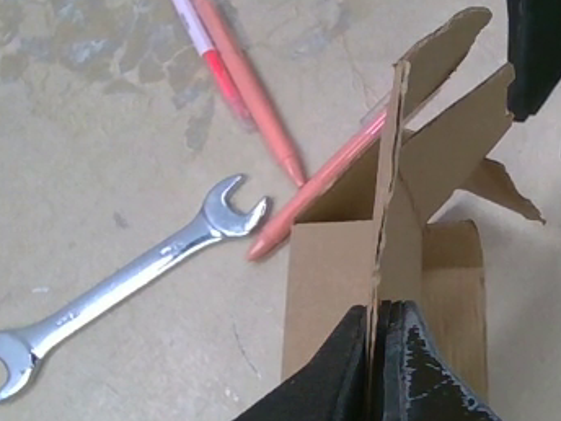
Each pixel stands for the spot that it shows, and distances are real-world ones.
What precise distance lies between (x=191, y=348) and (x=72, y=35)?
20.0cm

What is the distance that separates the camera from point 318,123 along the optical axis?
15.01 inches

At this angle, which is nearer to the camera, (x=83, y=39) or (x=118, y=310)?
(x=118, y=310)

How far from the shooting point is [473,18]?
0.516 ft

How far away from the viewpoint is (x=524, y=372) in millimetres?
318

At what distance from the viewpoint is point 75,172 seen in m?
0.412

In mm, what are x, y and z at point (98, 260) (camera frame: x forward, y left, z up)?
(393, 92, -26)

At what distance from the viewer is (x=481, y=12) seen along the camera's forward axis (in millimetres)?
159

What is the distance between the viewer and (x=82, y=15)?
44.0 centimetres

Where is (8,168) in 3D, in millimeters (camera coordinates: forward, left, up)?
(424, 146, 23)

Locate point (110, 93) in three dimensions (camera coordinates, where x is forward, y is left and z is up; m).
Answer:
(0.420, 0.093, 0.066)

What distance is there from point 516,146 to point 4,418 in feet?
0.959

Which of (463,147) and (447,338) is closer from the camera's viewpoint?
(463,147)

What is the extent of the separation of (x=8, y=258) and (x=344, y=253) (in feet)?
0.716

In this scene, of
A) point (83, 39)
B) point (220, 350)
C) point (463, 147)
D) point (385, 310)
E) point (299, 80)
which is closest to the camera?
point (385, 310)

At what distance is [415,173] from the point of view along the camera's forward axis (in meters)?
0.193

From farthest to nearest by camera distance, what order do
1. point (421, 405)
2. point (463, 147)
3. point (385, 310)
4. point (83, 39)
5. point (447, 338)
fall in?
point (83, 39)
point (447, 338)
point (463, 147)
point (385, 310)
point (421, 405)

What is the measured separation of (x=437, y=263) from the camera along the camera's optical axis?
322mm

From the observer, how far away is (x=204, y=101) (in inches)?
15.85

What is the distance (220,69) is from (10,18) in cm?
14.2

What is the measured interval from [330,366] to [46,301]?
31.3 centimetres

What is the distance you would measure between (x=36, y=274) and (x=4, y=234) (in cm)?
3.2

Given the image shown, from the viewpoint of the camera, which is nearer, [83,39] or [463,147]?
[463,147]
